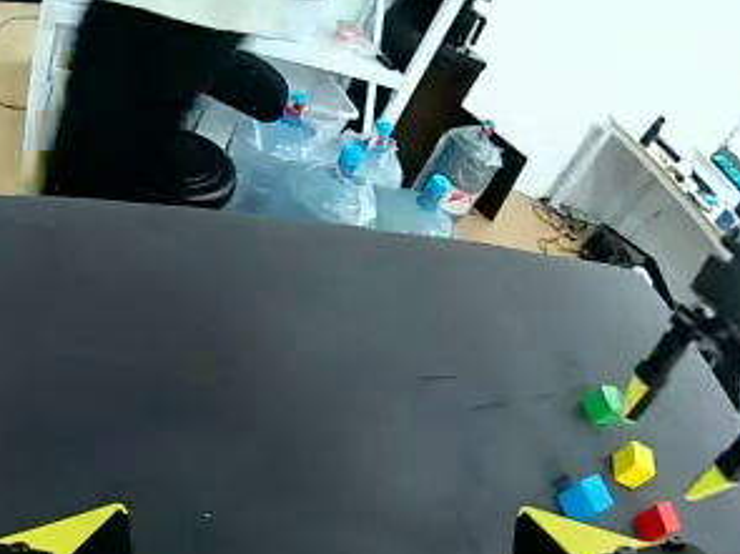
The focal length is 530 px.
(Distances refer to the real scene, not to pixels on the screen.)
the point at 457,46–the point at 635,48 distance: 1.28 m.
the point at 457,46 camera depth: 1.85 m.
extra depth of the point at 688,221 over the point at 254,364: 2.38 m.
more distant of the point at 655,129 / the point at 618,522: The point at 655,129.
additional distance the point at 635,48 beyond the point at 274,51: 0.98 m.
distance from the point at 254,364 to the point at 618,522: 0.35 m.
